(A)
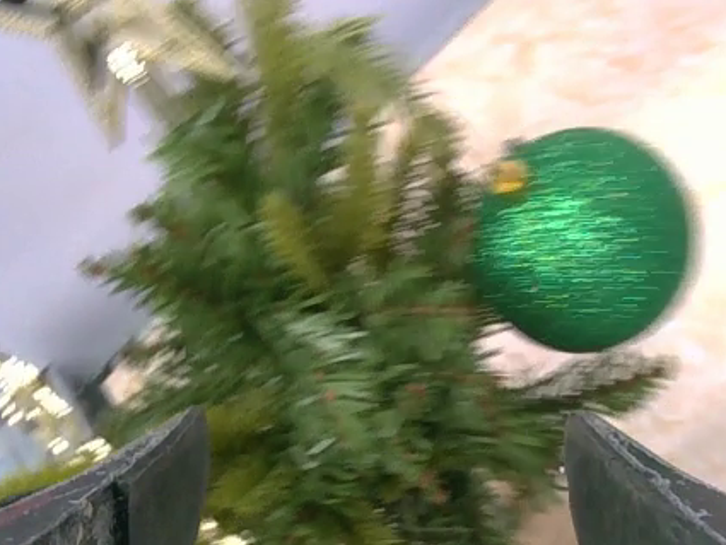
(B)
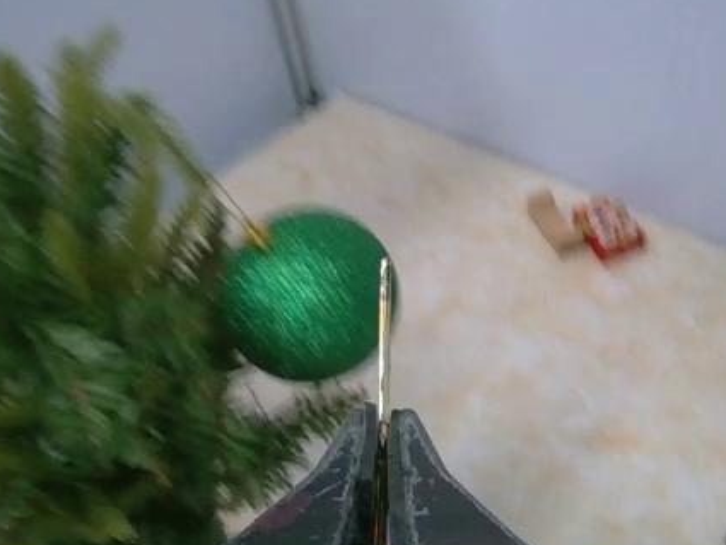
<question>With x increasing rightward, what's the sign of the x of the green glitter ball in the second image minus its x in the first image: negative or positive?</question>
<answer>negative</answer>
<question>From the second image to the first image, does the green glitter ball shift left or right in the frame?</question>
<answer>right</answer>
